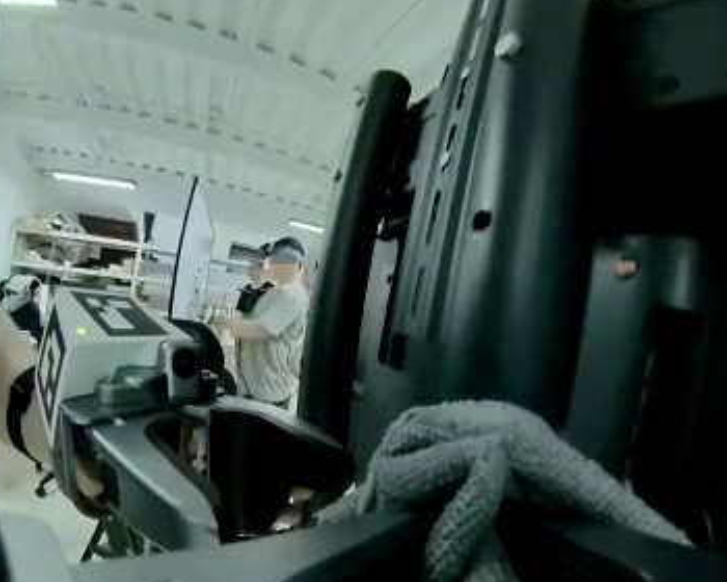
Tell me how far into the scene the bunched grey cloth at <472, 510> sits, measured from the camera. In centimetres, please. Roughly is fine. 7
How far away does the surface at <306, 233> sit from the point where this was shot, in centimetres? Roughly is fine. 507
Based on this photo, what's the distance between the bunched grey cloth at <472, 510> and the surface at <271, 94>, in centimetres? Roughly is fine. 307
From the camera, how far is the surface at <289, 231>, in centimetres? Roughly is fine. 513
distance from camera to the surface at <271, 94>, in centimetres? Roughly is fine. 251
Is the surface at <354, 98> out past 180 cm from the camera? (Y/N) Y.
